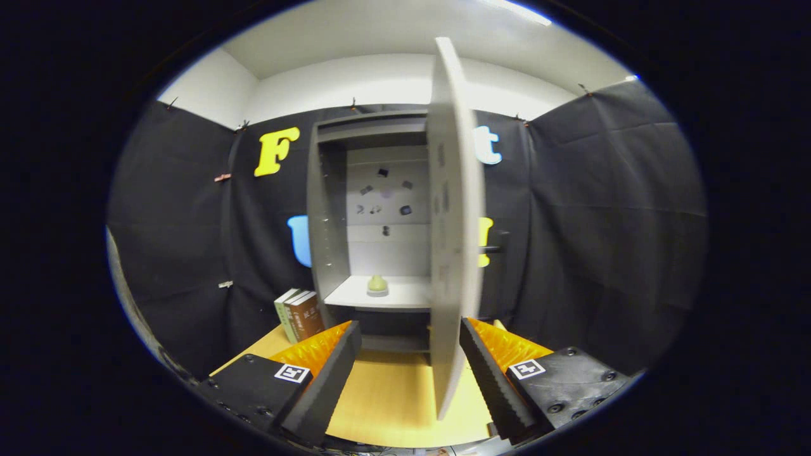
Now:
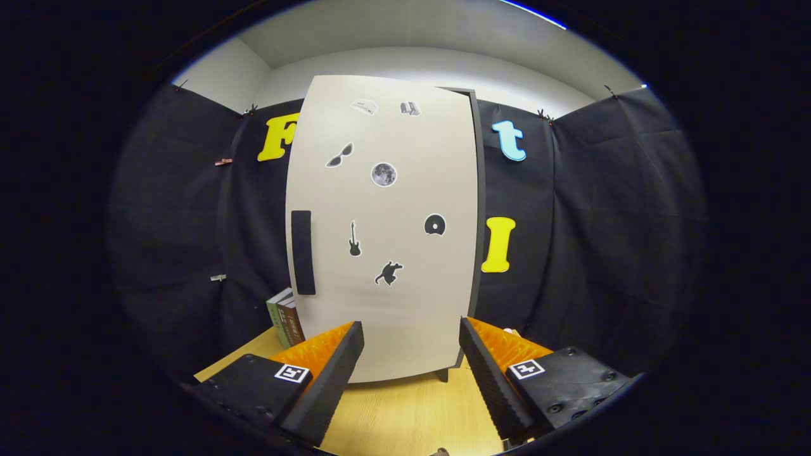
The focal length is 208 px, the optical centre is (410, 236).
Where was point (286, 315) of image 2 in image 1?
[292, 311]
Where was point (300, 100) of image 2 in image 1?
[291, 115]
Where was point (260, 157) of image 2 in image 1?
[256, 172]
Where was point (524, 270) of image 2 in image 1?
[506, 265]
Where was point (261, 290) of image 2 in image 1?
[266, 293]
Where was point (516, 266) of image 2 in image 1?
[496, 262]
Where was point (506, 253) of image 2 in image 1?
[485, 249]
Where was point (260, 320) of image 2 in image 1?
[266, 321]
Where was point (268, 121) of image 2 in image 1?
[262, 138]
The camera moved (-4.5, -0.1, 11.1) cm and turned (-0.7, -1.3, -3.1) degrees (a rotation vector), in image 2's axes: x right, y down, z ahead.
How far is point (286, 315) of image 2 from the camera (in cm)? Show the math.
Same point in image 1: (292, 311)
Lens distortion: too large to triangulate
Depth by eye ≈ 51.0 cm
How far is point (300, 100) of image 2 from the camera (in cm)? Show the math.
Same point in image 1: (291, 115)
Lens distortion: too large to triangulate
Depth by eye ≈ 71.6 cm
